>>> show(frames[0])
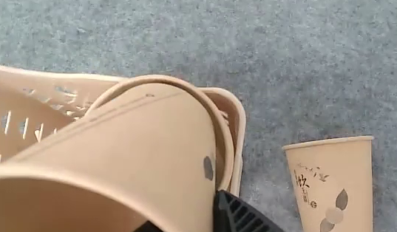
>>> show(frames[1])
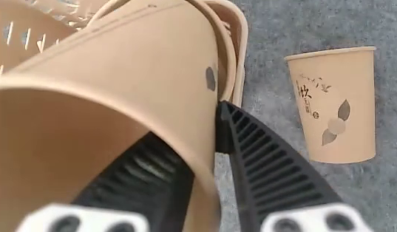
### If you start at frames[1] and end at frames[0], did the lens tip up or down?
Up

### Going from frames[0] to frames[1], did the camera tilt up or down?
Down

